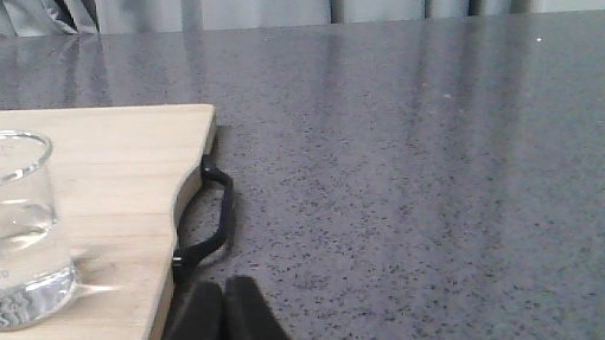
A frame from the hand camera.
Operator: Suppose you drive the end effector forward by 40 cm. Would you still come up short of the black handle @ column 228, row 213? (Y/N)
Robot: N.
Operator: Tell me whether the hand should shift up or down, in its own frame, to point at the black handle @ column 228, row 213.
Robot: Down.
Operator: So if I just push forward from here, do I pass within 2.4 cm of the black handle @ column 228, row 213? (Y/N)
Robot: N.
